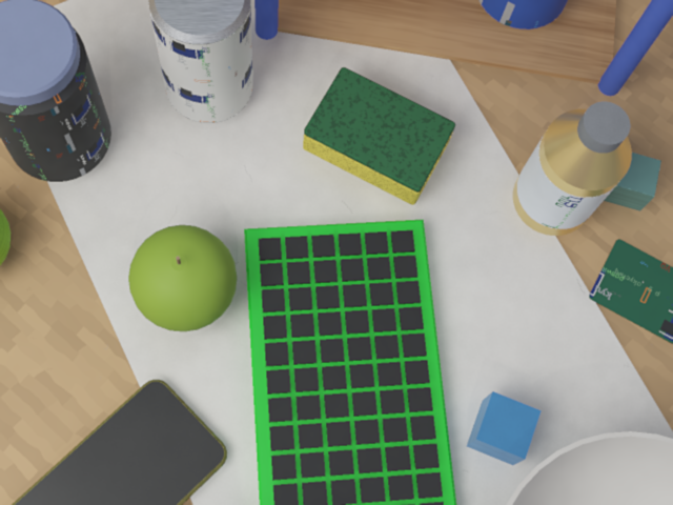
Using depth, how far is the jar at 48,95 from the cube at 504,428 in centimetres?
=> 35.9 cm
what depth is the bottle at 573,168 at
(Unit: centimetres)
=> 64.7 cm
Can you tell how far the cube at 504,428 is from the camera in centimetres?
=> 65.3 cm
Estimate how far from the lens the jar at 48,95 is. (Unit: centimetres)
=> 61.0 cm
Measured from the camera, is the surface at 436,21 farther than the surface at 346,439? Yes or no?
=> yes
